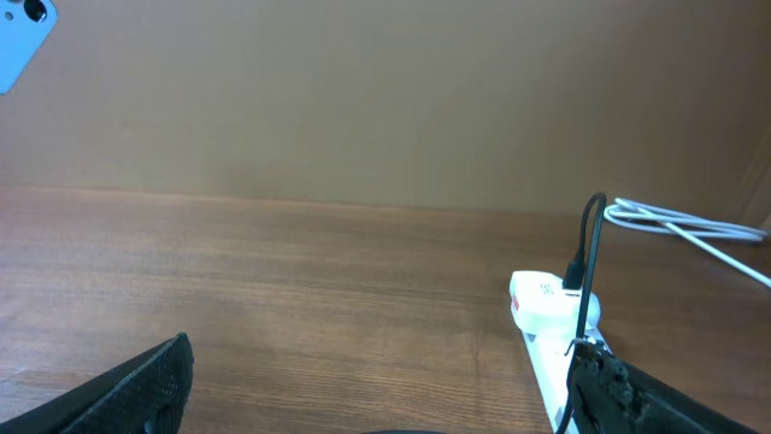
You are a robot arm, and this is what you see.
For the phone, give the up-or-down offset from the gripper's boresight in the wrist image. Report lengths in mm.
up: 68 mm
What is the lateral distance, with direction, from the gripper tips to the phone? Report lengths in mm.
left: 210 mm
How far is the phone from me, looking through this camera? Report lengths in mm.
about 226 mm
